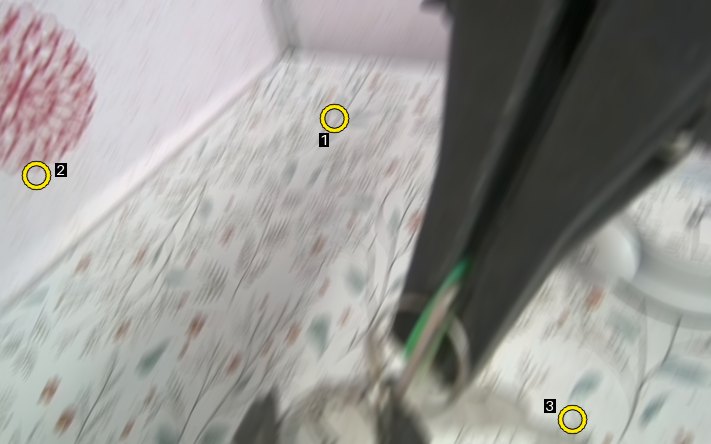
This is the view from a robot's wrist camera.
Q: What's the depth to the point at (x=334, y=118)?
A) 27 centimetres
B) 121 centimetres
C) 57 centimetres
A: C) 57 centimetres
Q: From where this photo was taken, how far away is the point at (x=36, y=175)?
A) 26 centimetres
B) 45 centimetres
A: B) 45 centimetres
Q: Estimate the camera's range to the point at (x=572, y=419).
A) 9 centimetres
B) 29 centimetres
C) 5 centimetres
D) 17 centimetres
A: B) 29 centimetres
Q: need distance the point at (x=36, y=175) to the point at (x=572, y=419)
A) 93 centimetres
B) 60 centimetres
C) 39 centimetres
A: B) 60 centimetres
